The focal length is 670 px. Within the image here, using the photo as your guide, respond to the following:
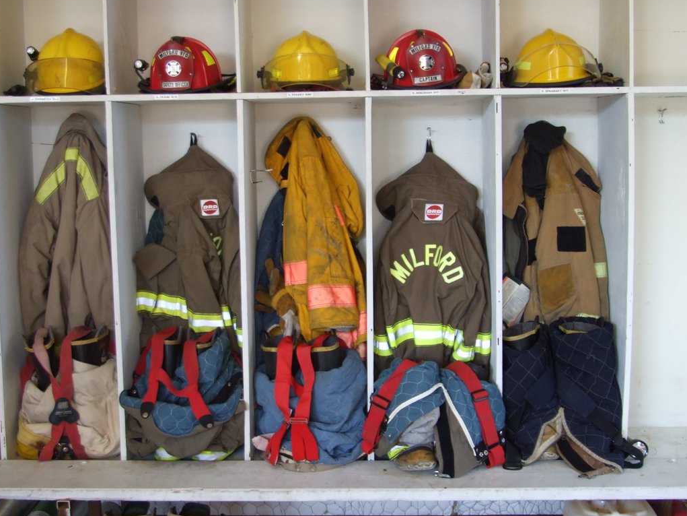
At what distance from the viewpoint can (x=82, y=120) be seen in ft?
8.77

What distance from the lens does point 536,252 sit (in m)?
2.62

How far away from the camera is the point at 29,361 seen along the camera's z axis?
2.60m

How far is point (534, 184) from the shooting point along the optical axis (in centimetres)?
256

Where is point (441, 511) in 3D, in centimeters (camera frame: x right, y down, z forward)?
(43, 111, 294)

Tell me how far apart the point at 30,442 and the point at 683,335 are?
8.74 ft

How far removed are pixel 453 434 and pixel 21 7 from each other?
2.39m

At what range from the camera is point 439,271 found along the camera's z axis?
2.59m

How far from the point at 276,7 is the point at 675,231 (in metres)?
1.89

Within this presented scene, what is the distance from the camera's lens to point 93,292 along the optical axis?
8.71 feet

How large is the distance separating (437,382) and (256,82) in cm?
141

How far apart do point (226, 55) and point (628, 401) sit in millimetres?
2089

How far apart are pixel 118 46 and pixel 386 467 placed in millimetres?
1868

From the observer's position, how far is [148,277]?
264 cm

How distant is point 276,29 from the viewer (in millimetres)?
2753

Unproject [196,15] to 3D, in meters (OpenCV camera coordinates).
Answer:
(-0.60, -0.99, 2.76)

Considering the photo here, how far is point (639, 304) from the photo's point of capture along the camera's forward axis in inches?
111

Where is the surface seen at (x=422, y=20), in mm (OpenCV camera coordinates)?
(321, -966, 2737)
